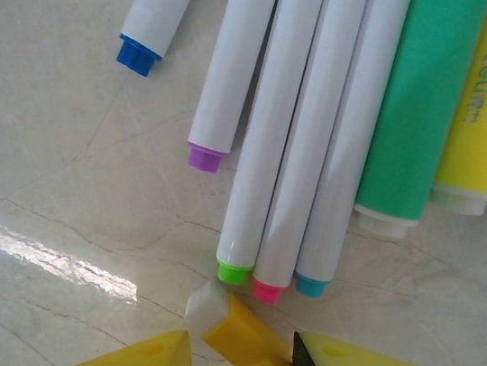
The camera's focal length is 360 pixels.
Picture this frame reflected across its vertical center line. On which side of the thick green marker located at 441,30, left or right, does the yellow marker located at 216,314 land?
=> right
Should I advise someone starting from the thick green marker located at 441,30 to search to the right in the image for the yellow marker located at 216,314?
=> no
